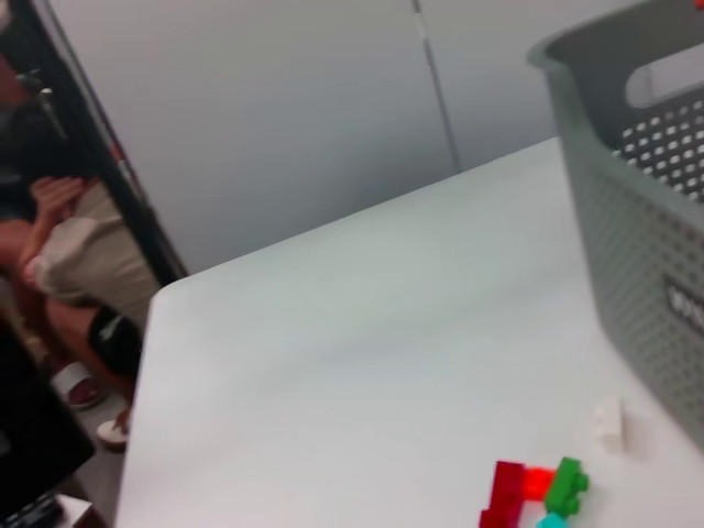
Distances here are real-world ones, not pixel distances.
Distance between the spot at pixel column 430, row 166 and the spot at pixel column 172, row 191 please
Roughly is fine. approx 32 centimeters
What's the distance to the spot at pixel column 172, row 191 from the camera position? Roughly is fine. I'd say 81 centimeters.
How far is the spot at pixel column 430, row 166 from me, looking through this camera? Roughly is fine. 82 centimeters, roughly.
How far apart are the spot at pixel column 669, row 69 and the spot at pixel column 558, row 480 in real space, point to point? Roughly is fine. They're about 56 centimeters apart.
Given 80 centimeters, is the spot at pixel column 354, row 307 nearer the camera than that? yep
